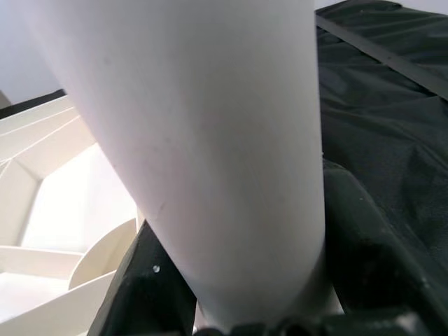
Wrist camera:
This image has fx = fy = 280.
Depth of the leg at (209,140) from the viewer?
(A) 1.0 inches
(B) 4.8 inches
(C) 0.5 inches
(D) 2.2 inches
(D)
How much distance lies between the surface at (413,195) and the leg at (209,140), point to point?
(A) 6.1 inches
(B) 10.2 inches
(B)
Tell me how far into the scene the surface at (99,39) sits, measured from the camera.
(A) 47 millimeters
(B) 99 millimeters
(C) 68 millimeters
(A)
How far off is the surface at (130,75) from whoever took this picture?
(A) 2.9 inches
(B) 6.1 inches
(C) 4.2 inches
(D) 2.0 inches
(D)
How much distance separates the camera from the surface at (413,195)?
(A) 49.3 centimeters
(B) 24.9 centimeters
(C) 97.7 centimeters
(B)
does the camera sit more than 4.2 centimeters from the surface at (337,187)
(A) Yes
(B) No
(A)
